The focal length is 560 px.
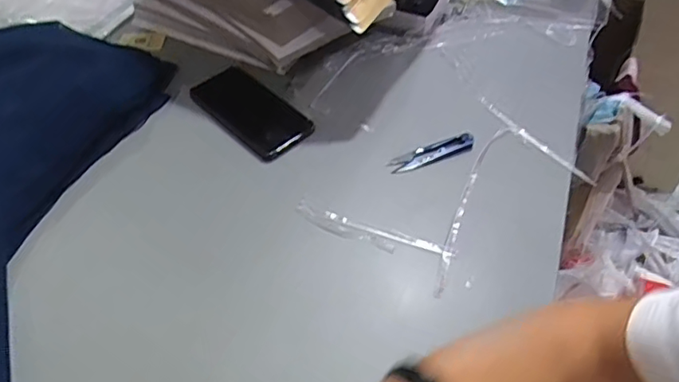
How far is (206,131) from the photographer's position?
2.154 feet

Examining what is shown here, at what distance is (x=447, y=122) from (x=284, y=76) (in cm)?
21.9

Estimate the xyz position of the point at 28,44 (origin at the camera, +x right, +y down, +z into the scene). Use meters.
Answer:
(-0.385, -0.181, 0.694)

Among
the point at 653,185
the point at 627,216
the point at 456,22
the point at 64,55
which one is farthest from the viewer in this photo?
the point at 653,185

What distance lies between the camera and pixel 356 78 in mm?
729

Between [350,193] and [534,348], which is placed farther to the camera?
[350,193]

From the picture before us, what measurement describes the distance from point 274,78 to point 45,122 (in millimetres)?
275

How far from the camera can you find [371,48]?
77.0cm

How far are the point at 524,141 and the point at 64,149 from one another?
0.527 meters

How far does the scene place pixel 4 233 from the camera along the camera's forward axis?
569mm

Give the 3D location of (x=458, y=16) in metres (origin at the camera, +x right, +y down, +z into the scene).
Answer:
(0.174, -0.255, 0.818)

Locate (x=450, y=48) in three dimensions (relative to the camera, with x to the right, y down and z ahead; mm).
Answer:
(151, -193, 761)

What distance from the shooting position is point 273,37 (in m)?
0.683

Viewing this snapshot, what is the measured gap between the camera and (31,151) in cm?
62.1

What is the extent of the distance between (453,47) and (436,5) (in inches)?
3.71

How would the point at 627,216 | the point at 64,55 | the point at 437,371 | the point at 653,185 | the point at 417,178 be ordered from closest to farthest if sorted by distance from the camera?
the point at 437,371, the point at 417,178, the point at 64,55, the point at 627,216, the point at 653,185

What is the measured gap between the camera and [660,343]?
0.971ft

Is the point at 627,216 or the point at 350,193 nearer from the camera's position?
the point at 350,193

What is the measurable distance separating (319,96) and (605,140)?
50.3 cm

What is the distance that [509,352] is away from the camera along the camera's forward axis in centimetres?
35.3

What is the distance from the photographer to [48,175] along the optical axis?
0.626 metres

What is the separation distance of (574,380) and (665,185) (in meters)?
1.469

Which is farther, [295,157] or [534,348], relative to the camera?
[295,157]
